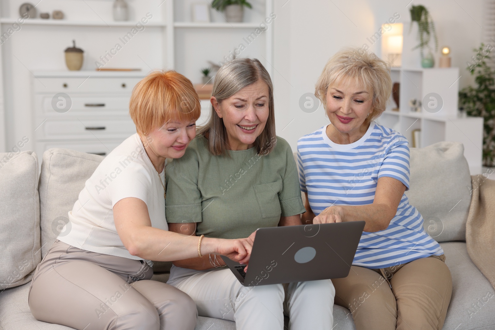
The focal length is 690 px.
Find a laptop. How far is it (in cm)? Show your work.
Pixel: (300, 254)
Endpoints: (230, 268), (359, 239)
Size in the image = √((359 − 230)² + (268 − 239)²) = 132 px
Physical size ≈ 37.6 cm
Distance = focal length × physical size ÷ size in the image = 690 × 37.6 ÷ 132 = 196.5 cm
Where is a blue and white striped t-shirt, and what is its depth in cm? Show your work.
Pixel: (360, 189)
Endpoints: (318, 129), (418, 258)
Size in the image = √((418 − 318)² + (258 − 129)²) = 163 px
Physical size ≈ 55.9 cm
Distance = focal length × physical size ÷ size in the image = 690 × 55.9 ÷ 163 = 236.6 cm
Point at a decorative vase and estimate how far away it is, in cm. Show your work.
Pixel: (74, 57)
Endpoints: (74, 40), (74, 70)
Size in the image = 70 − 40 = 30 px
Physical size ≈ 21.1 cm
Distance = focal length × physical size ÷ size in the image = 690 × 21.1 ÷ 30 = 485.3 cm
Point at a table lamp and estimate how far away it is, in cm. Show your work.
Pixel: (395, 49)
Endpoints: (394, 35), (395, 66)
Size in the image = √((395 − 394)² + (66 − 35)²) = 31 px
Physical size ≈ 20.9 cm
Distance = focal length × physical size ÷ size in the image = 690 × 20.9 ÷ 31 = 465.2 cm
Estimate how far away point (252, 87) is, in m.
2.233
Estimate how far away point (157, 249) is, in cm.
196.6
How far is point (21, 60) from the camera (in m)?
4.885
